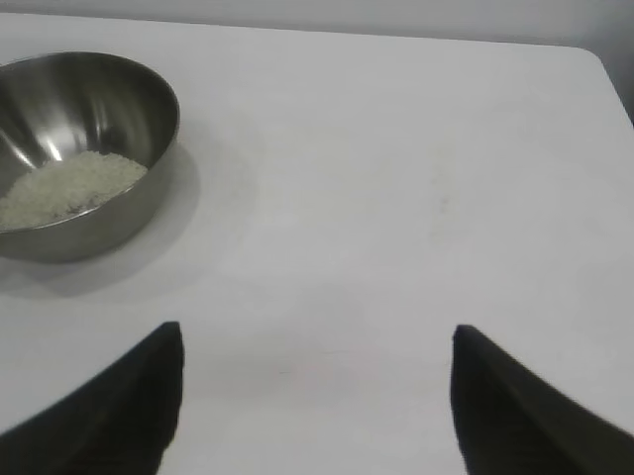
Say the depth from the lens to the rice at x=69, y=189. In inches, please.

~17.9 in

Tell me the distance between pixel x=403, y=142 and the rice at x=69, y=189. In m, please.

~0.315 m

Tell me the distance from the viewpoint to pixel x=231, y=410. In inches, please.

~13.0 in

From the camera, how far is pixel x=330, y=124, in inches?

~20.8 in

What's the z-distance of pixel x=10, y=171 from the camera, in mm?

~449 mm

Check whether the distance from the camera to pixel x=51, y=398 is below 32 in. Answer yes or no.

yes

